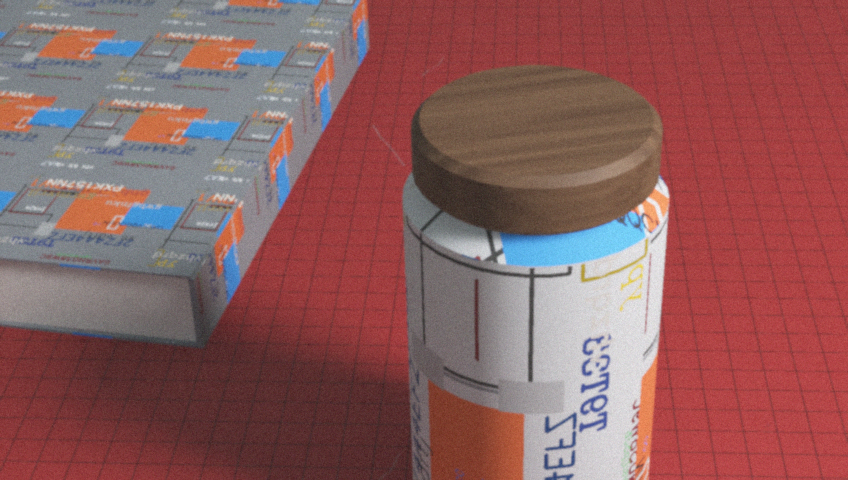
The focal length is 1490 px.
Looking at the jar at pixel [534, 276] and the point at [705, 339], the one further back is the point at [705, 339].
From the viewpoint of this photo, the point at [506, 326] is 33.1 centimeters away.
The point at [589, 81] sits 35.0 centimeters from the camera.
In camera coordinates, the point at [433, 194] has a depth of 32.9 centimeters.
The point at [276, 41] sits 58.6 centimeters from the camera.
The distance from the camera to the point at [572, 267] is 32.2 centimeters.
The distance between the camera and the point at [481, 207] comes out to 32.0 centimeters.
